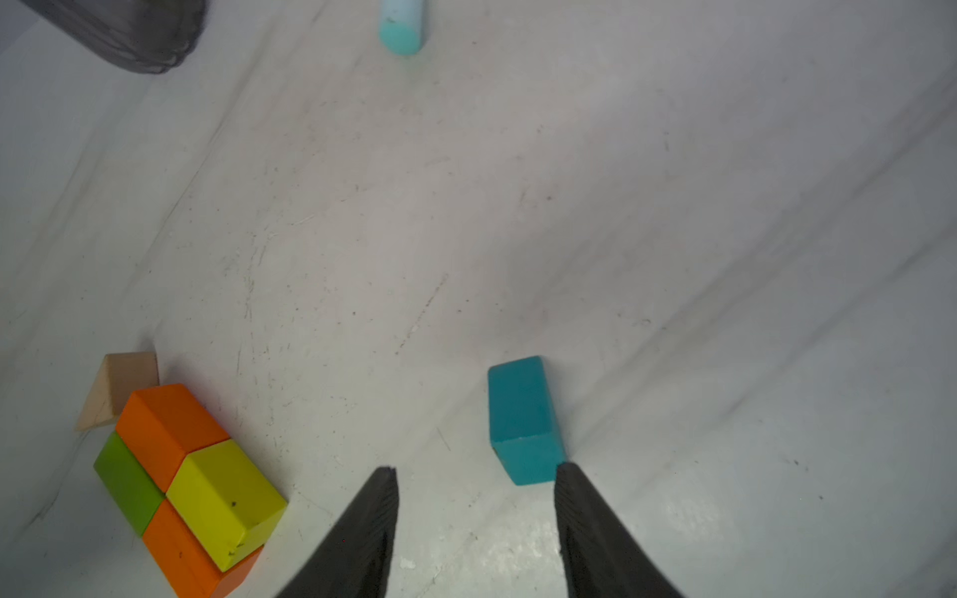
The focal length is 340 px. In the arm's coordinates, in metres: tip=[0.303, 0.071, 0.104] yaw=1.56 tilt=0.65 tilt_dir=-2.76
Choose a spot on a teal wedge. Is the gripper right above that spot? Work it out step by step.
Teal wedge: at (522, 414)
Going straight down, the gripper lands at: (511, 428)
Offset right in the picture ≈ 0.004 m
Offset up in the picture ≈ 0.005 m
Picture right, in the arm's axes = (cos(yaw), sin(yaw)) = (cos(1.56), sin(1.56)) = (0.011, 1.000)
Picture up, in the arm's axes = (-sin(yaw), cos(yaw)) = (-1.000, 0.011)
Move = offset right · picture right + offset up · picture up = 0.004 · (0.011, 1.000) + 0.005 · (-1.000, 0.011) = (-0.005, 0.004) m
Target = tip + move = (0.303, 0.071) + (-0.005, 0.004) = (0.298, 0.075) m
Distance to move = √((-0.005)² + 0.004²) = 0.006 m
Lined up (within 0.02 m)? 0.006 < 0.02, so yes
